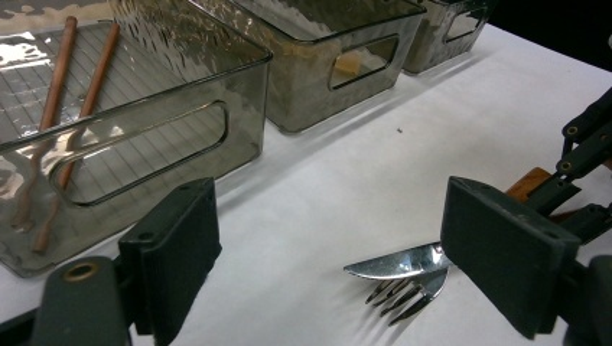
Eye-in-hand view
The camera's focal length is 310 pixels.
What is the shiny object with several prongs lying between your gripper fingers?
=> a fork
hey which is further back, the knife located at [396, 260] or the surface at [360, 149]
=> The surface at [360, 149]
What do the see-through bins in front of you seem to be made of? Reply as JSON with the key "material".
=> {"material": "plastic"}
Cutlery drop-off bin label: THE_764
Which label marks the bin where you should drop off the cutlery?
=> THE_764
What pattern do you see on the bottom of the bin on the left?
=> parallel ridged lines
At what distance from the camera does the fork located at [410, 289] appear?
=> 172 mm
